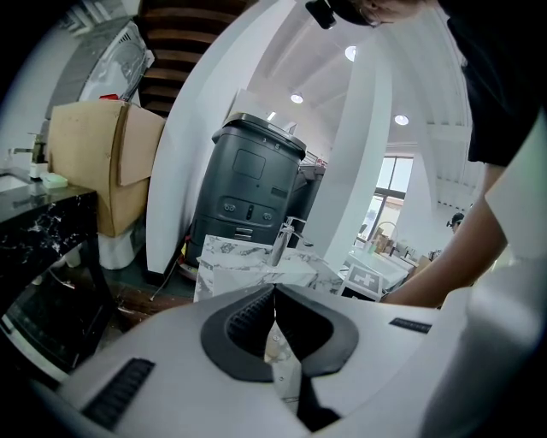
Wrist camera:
Q: Which of these two is further from the camera: the dark bin seen at (249,184), point (184,216)?
A: Point (184,216)
Q: In terms of distance from the camera, does point (297,178) exceed point (289,223)?
A: Yes
Q: Tell me how far into the scene point (245,127) sits, measured from the camera. Roughly is fine. Don't use digits.
A: Twenty-two inches
Q: Which one is more distant from the lens: point (387,236) or point (232,269)?
A: Point (387,236)
Q: I'd like to know the distance between the dark bin seen at (249,184) and point (232,269). Roughly is fine. Don't use digits.
A: Nineteen inches
Q: What distance is there between point (245,127) and point (184,216)? Roughly is fine. Don't use digits.
A: Thirty inches
